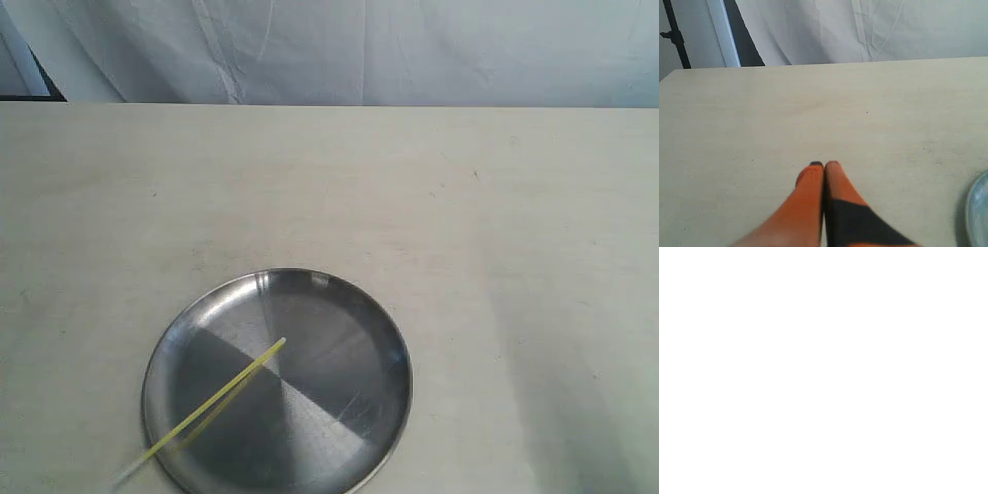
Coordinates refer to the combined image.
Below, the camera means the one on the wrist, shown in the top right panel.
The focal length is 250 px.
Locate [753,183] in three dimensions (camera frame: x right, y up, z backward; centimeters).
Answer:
(-9.7, -9.9, -35.6)

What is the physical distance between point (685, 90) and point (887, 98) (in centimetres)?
46.3

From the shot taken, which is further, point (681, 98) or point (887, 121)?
point (681, 98)

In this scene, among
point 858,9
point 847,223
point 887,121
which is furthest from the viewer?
point 858,9

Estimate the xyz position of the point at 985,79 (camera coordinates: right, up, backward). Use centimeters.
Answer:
(37.1, 7.5, -58.0)

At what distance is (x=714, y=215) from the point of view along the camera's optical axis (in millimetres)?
316

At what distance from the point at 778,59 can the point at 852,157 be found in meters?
0.573

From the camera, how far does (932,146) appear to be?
402mm

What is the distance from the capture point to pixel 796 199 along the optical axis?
3.25 inches

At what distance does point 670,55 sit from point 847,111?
728 mm

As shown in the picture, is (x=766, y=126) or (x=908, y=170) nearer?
(x=908, y=170)

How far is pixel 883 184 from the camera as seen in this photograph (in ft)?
1.124

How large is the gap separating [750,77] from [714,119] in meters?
0.186

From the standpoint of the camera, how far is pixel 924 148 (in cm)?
39.8

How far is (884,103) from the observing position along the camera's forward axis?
0.512 m

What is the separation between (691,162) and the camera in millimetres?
396

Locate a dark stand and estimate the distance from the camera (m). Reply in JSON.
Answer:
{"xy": [672, 31], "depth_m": 0.762}

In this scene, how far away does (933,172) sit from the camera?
357mm
